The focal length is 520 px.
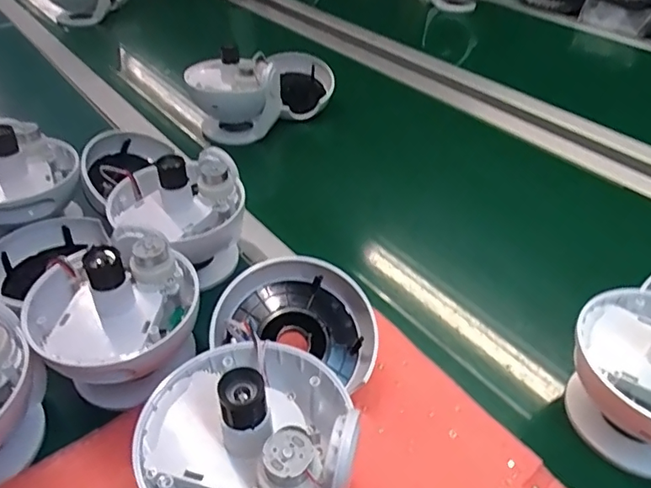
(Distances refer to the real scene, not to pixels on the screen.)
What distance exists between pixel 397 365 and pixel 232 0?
1.013m

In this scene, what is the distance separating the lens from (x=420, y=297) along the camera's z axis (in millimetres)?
491

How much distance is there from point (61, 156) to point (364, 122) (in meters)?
0.393

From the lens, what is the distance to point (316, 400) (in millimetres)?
325

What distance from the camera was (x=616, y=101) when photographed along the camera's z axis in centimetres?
113.0

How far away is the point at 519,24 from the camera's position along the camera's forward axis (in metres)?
1.193

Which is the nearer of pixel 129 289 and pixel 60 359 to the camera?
pixel 60 359

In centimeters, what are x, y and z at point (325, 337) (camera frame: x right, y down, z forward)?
(0.0, 7.1, 39.6)

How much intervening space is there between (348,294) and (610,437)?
8.66 inches

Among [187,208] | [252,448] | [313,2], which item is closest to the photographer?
[252,448]

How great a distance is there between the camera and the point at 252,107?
26.20 inches

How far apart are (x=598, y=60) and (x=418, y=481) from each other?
1098 millimetres

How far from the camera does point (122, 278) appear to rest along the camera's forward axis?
35.6 centimetres

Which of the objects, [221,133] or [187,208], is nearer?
[187,208]

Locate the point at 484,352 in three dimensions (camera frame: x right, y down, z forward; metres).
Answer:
(0.135, 0.093, 0.443)

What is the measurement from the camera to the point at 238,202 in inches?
18.94

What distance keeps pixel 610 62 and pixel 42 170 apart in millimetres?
1116

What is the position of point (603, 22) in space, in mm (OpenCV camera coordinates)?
(579, -463, 1087)

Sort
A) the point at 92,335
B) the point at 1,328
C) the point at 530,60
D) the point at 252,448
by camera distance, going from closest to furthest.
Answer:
the point at 252,448
the point at 1,328
the point at 92,335
the point at 530,60

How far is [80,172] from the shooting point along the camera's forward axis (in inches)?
19.98

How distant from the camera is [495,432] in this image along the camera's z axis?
367 mm

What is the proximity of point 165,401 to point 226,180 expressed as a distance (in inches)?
8.61

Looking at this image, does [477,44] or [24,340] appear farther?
[477,44]
